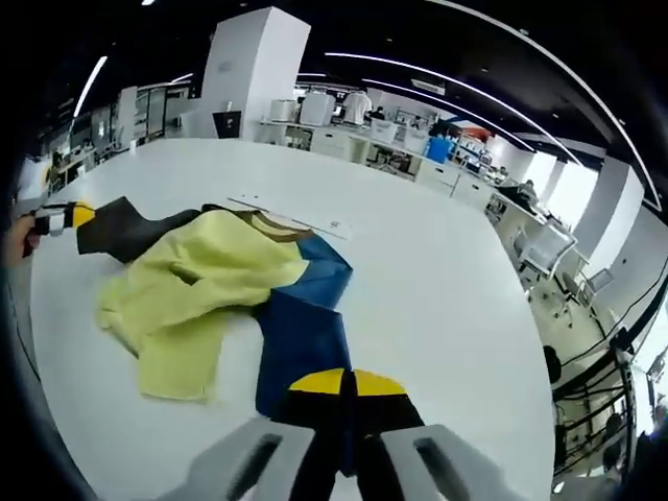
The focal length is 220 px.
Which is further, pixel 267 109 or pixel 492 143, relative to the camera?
pixel 492 143

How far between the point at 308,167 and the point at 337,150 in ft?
5.24

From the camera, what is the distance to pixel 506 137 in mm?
4083

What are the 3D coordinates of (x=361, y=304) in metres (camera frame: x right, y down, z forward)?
(0.022, 0.048, 0.282)

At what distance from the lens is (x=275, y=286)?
9.76 inches

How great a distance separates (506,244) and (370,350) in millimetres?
2854

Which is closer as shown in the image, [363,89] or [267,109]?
[267,109]

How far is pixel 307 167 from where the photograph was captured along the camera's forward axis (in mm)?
699

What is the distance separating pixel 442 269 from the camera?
1.272 ft

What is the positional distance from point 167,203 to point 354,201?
1.522ft

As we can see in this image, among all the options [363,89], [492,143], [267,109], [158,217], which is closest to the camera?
[158,217]

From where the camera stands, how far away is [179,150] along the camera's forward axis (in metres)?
0.74

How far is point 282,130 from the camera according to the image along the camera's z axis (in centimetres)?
264.3

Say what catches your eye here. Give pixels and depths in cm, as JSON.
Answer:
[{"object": "thin pale strip", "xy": [287, 214], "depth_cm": 41.8}, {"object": "broad white desk", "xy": [438, 292], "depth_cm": 33.4}]

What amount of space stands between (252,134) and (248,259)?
8.964ft

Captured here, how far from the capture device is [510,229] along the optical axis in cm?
224.0

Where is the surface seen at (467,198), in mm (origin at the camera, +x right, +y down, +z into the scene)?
(1220, -683, 1880)

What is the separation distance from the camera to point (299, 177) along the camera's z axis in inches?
23.43
